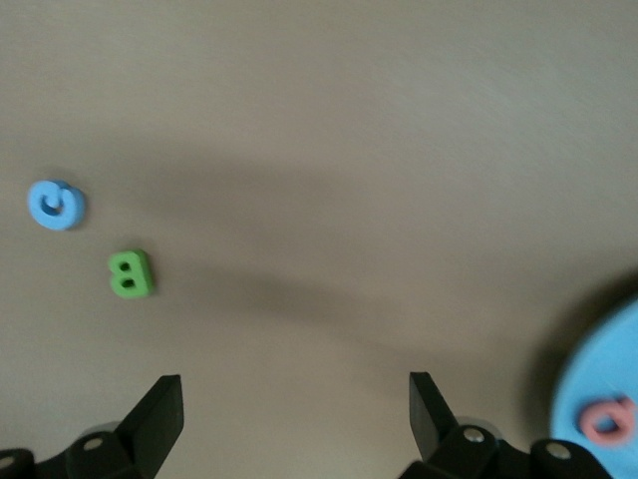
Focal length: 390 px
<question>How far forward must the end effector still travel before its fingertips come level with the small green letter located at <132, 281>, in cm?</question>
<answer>10 cm</answer>
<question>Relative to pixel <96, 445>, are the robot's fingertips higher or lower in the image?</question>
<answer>higher</answer>
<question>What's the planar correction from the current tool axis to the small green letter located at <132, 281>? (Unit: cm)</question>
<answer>12 cm left, 2 cm up</answer>
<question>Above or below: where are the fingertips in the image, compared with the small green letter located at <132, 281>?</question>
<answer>below</answer>
